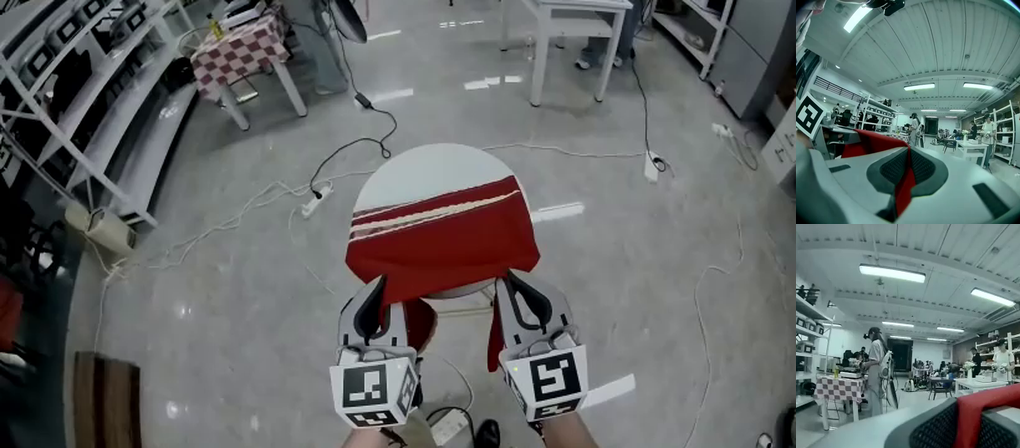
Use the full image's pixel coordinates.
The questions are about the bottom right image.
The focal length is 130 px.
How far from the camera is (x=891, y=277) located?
2975 mm

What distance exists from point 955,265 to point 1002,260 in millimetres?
909

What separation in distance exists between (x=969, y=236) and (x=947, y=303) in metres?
2.399

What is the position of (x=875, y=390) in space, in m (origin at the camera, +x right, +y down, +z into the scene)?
(-0.517, 0.791, 1.894)

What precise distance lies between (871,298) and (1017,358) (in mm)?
4668

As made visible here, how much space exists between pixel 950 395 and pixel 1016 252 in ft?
13.212

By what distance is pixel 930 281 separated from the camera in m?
2.835

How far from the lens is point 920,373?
16.603ft

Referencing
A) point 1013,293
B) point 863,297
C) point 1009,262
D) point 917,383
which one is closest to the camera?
point 1009,262

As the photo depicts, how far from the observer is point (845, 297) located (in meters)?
3.910

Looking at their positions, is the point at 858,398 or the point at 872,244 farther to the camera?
the point at 872,244

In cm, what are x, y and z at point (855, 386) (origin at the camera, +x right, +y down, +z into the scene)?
(-70.9, 64.2, 168.1)

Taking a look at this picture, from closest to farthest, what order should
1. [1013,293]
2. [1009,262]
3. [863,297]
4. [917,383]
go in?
[1009,262] < [1013,293] < [863,297] < [917,383]

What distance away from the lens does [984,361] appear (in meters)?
4.275

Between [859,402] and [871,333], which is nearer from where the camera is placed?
[859,402]

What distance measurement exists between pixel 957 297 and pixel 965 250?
1641 mm

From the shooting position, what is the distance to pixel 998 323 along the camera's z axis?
385.0 cm

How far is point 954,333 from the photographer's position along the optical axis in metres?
5.137

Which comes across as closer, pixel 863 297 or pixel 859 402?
pixel 859 402

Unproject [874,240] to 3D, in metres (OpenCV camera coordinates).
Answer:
(-0.609, -1.410, 1.757)

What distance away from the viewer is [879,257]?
92.76 inches

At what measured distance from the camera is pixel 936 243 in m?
1.799

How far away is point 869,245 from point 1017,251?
250.4 centimetres
